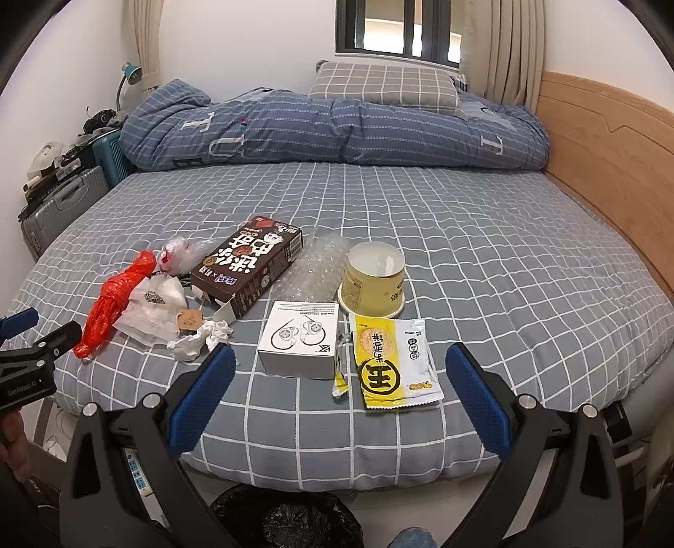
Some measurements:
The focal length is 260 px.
> how far away is the closed white box near x=301, y=339 from the camera in this shot
around 22.9 centimetres
> the rolled blue quilt near x=329, y=131 further from lens than the yellow cup near x=373, y=280
yep
> What's the camera's distance to the flat yellow snack wrapper near x=390, y=363?
around 24.8 centimetres
> How far is the spot at x=452, y=309 from where the picture was taken?
around 32.4 centimetres
> Need the farther of the spot at x=300, y=254 and the pillow near x=383, y=87 from the camera.
the pillow near x=383, y=87
> need distance the flat yellow snack wrapper near x=390, y=363 to the closed white box near x=301, y=339
around 9.2 centimetres
